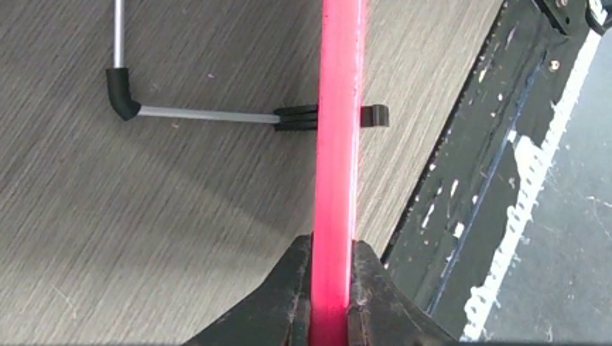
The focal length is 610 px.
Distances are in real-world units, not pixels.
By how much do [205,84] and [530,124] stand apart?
0.302 meters

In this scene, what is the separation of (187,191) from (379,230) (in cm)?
14.6

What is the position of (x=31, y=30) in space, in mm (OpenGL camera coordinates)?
(-125, 65, -286)

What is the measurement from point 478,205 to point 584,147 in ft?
0.529

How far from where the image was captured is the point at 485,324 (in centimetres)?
49.2

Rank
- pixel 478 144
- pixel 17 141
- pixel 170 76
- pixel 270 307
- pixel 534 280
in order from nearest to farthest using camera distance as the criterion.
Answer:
pixel 270 307, pixel 17 141, pixel 170 76, pixel 478 144, pixel 534 280

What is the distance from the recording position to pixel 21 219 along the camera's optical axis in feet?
0.947

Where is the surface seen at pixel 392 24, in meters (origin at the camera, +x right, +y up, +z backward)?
(0.060, 0.101, -0.415)

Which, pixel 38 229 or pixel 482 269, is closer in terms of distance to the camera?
pixel 38 229

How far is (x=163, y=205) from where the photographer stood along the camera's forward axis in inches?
12.91

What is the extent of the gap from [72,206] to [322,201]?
231 millimetres

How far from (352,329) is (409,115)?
0.354m

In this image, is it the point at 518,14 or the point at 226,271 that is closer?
the point at 226,271

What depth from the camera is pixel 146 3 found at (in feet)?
1.037

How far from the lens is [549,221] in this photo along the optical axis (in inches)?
21.19

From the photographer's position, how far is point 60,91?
11.61 inches

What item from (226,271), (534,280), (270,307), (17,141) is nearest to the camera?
(270,307)

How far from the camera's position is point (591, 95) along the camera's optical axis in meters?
0.565

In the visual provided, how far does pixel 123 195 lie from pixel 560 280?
41.6 cm

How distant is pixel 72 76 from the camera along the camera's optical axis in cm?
29.8

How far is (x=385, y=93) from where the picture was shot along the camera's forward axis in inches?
16.38

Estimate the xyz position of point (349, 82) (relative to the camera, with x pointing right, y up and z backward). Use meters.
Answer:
(0.007, 0.015, -0.100)
